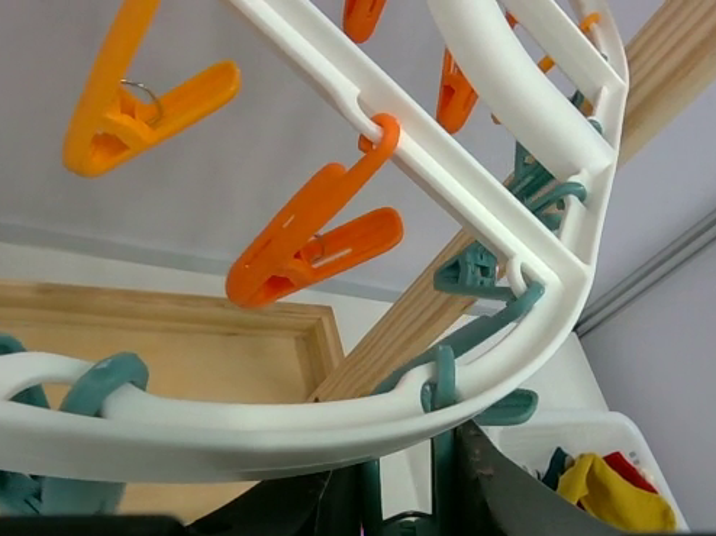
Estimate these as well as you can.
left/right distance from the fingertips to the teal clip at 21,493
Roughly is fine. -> That's 6 cm to the left.
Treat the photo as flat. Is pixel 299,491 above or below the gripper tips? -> Pixel 299,491 appears below the gripper tips in the photo.
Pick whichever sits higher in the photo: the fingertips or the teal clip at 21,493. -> In the photo, the fingertips appear higher than the teal clip at 21,493.
